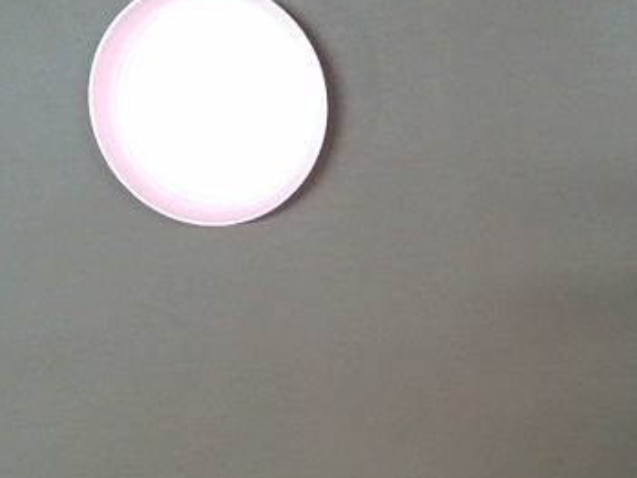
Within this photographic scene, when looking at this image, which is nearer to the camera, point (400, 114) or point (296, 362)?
point (400, 114)

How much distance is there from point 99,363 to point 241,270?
6.59 inches

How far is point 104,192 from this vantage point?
653 mm

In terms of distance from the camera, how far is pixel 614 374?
614mm

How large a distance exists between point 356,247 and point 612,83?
0.843 ft

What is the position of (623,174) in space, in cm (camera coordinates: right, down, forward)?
(26.0, -5.6, 58.3)

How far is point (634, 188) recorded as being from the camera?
1.916 ft

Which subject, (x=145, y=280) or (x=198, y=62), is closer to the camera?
(x=198, y=62)

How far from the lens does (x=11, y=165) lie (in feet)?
2.170

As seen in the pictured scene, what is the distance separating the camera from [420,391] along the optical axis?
0.644m

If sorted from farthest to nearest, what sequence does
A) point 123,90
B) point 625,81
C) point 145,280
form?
point 145,280 → point 123,90 → point 625,81

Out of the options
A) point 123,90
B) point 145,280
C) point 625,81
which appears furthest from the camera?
point 145,280

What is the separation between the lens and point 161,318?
0.668 meters

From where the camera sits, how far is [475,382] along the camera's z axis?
0.635 meters

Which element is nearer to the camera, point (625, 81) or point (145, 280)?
point (625, 81)

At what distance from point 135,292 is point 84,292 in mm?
48

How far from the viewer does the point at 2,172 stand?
66.4 centimetres

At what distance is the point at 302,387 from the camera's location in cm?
66.0

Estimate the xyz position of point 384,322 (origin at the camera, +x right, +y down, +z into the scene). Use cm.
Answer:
(6.0, 7.6, 63.7)

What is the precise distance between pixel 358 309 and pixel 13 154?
334 millimetres

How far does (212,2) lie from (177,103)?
0.087 metres

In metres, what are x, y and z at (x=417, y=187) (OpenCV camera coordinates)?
(0.086, -0.045, 0.611)

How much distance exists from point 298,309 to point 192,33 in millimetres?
251
